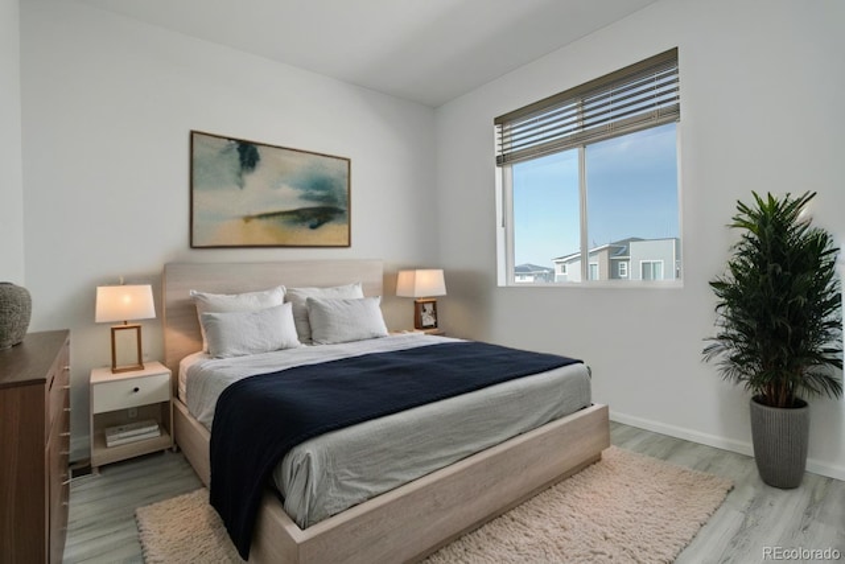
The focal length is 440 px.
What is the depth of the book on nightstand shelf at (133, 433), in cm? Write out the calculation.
Edge pixels: (105, 438), (160, 427)
Actual size ≈ 34.9 cm
Apparent size = √((160 − 105)² + (438 − 427)²) = 56 px
Depth = focal length × actual size / apparent size = 440 × 34.9 / 56 = 274.2 cm
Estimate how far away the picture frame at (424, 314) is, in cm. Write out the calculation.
Edge pixels: (426, 298), (426, 329)
Actual size ≈ 32.2 cm
Apparent size = 329 − 298 = 31 px
Depth = focal length × actual size / apparent size = 440 × 32.2 / 31 = 457.0 cm
